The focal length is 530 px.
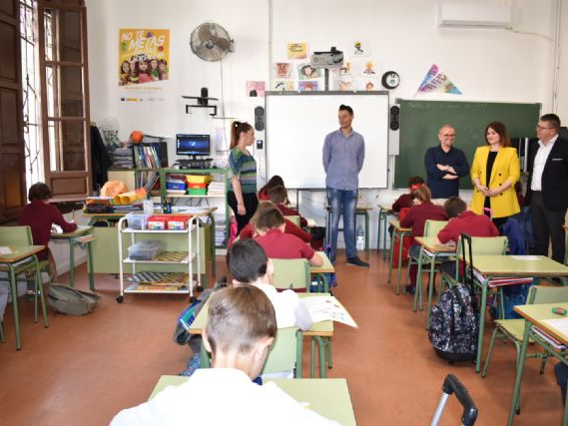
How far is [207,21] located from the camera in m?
6.74

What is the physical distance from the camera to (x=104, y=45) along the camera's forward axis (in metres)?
6.72

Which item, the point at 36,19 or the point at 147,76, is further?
the point at 147,76

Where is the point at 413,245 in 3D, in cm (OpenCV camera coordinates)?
(117, 30, 479)

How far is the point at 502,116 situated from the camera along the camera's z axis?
22.8ft

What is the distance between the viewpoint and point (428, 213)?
483 cm

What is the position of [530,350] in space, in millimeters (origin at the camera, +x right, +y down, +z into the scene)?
(1616, 903, 3491)

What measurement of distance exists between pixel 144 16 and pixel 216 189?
246 cm

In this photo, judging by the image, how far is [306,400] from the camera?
147cm

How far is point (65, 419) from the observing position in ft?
8.72

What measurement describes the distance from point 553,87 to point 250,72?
3897mm

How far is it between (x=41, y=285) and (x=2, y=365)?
2.63 ft

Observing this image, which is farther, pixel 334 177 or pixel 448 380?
pixel 334 177

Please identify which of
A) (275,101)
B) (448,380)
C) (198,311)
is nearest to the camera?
(448,380)

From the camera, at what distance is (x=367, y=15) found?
683cm

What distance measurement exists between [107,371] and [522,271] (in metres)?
2.54

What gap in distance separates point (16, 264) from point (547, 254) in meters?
4.78

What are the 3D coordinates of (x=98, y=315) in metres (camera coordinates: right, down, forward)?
(-1.52, 0.84, 4.36)

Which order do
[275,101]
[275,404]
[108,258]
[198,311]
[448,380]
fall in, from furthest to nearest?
[275,101], [108,258], [198,311], [448,380], [275,404]

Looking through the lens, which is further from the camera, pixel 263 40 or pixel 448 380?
pixel 263 40

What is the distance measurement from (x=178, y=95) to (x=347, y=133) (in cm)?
236

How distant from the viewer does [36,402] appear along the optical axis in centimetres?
284

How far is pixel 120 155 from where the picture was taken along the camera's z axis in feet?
21.3
